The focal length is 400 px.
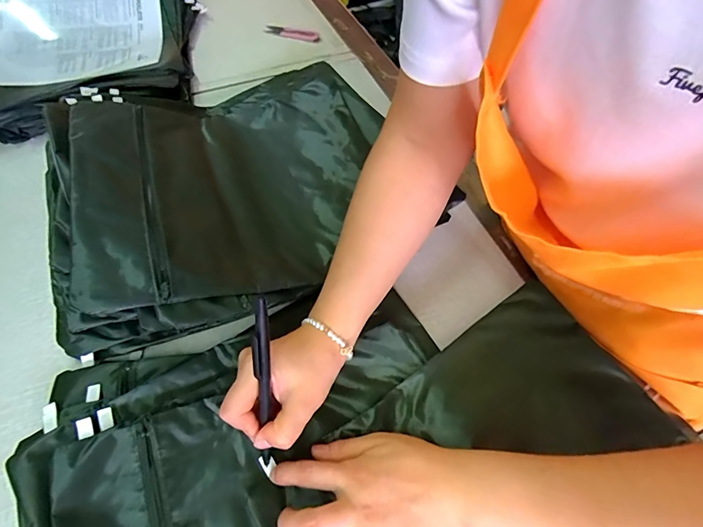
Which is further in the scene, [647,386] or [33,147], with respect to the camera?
[33,147]

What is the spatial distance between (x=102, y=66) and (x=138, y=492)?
0.569 meters

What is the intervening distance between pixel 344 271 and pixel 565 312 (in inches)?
8.14

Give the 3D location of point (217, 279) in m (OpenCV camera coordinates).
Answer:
(-0.118, 0.014, 0.336)

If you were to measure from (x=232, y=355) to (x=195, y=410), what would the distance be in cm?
5.7

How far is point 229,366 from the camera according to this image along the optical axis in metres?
0.360

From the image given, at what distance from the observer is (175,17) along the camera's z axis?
0.629 m

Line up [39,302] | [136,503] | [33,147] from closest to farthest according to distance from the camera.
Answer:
[136,503]
[39,302]
[33,147]

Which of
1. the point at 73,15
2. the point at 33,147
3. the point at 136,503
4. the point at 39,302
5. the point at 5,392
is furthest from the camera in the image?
the point at 73,15

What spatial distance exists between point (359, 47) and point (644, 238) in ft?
1.973

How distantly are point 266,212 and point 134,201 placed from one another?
12.6 centimetres

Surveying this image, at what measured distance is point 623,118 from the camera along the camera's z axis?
0.207 m

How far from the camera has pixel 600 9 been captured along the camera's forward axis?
0.188m

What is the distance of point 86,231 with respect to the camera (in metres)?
0.309

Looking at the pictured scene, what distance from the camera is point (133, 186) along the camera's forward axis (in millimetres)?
358

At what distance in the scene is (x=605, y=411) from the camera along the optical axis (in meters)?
0.348

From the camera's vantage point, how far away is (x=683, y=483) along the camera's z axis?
24.2 centimetres

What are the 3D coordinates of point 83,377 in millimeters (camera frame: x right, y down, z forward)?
(-242, 103, 330)

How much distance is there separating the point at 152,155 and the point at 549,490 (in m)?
0.435

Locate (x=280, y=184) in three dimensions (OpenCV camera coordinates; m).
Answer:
(-0.080, -0.087, 0.428)

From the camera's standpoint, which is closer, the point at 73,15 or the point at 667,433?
the point at 667,433

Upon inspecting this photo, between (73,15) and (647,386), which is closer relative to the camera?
(647,386)

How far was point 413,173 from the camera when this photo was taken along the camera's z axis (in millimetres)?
342
